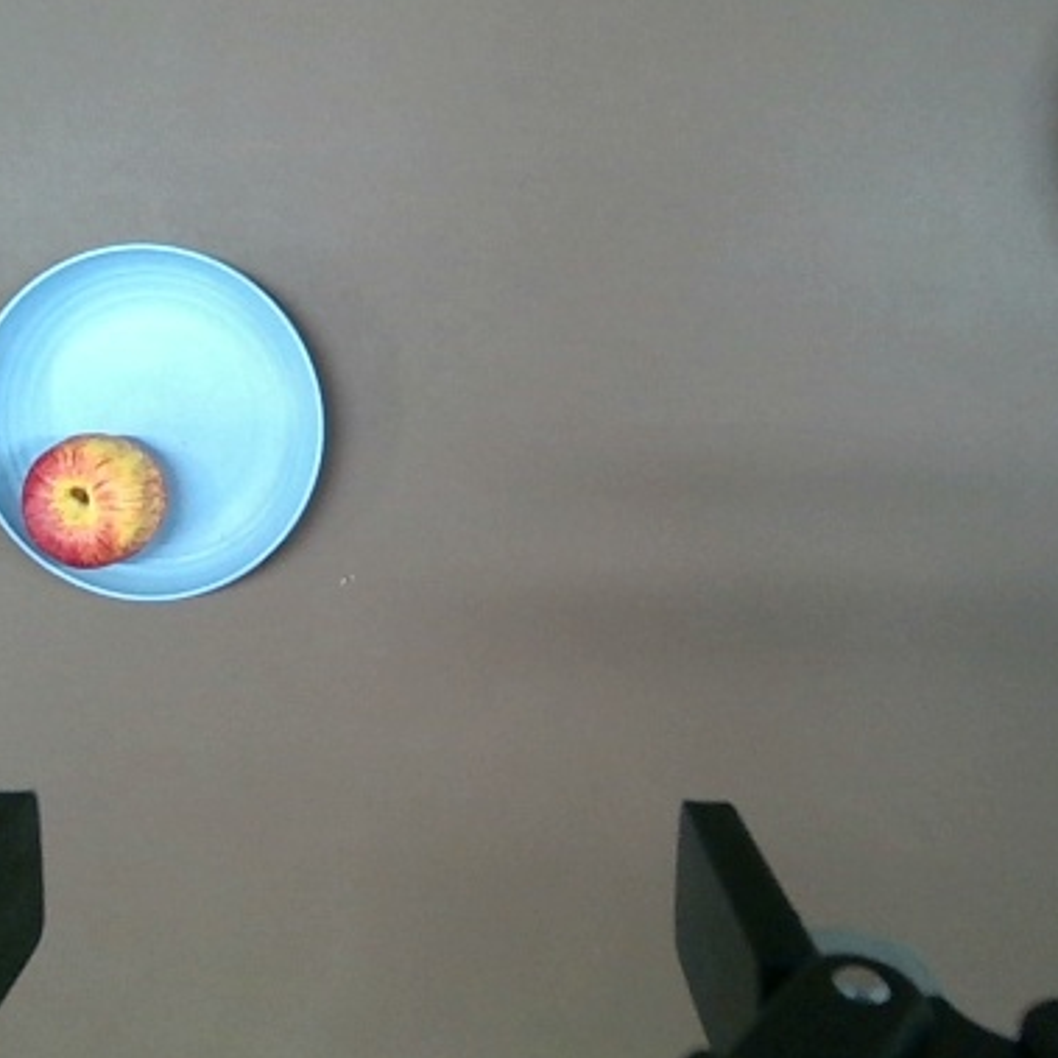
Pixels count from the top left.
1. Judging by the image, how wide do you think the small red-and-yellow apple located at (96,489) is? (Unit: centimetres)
Around 7.4 cm, I'd say.
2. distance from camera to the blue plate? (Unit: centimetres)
It's roughly 61.4 cm from the lens.
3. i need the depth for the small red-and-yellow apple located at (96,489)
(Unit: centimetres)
I'd say 57.0 cm.
